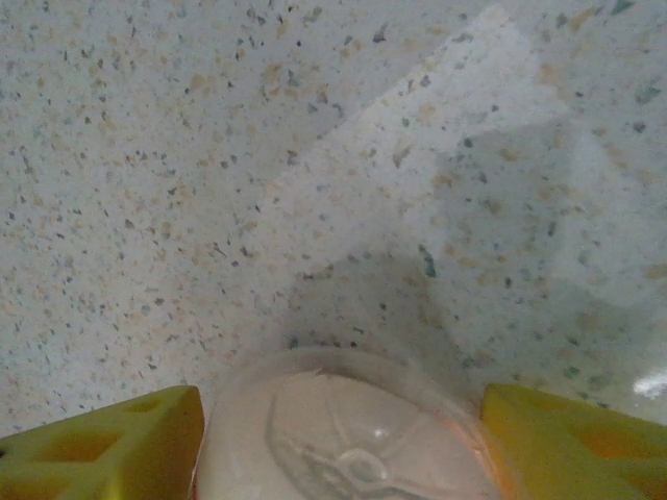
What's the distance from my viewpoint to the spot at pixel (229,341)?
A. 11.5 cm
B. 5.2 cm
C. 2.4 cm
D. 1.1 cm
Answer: A.
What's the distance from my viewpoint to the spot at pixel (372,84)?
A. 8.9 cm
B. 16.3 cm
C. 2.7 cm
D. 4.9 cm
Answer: A.
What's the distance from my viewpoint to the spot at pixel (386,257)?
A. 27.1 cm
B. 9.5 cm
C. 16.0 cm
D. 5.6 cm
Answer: B.
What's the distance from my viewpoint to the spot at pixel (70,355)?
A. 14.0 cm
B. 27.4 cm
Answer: A.
